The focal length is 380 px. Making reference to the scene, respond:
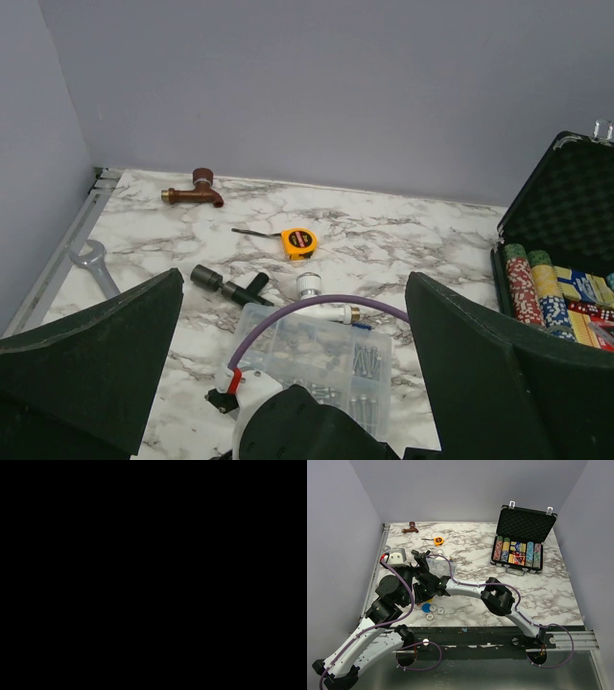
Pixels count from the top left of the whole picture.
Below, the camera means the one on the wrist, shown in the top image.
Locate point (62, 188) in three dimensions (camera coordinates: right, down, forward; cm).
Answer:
(-41.3, -7.6, 62.0)

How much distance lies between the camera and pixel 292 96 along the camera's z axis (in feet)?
2.095

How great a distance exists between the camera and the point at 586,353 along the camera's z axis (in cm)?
7.0

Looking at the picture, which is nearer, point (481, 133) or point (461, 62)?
point (461, 62)

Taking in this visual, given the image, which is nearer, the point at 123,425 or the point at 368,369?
the point at 123,425

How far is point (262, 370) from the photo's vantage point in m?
0.470

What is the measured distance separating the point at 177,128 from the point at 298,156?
0.745 feet

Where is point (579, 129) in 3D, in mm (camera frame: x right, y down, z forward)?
(498, -195, 684)

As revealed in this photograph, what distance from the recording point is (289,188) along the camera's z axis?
29.62 inches

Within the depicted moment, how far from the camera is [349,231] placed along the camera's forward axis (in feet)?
2.264

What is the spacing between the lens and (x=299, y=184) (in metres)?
0.768

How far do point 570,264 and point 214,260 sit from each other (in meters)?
0.619

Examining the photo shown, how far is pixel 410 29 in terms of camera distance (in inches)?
22.07

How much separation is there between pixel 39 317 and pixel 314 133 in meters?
0.511

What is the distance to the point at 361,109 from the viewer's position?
655 mm

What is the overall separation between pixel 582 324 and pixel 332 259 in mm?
400

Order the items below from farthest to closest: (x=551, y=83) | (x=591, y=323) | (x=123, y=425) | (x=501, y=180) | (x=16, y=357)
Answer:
(x=501, y=180)
(x=551, y=83)
(x=591, y=323)
(x=123, y=425)
(x=16, y=357)
